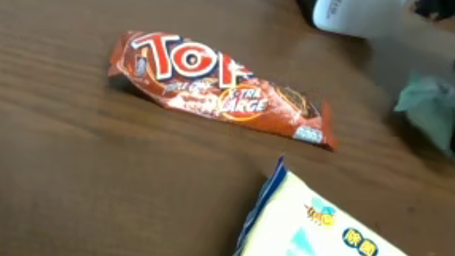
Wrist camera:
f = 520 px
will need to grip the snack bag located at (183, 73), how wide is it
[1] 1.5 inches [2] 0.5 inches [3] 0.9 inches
[1]
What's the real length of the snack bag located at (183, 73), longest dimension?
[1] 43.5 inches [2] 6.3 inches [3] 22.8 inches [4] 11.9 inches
[2]
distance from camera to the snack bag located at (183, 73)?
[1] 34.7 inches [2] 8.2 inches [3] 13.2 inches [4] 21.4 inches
[3]
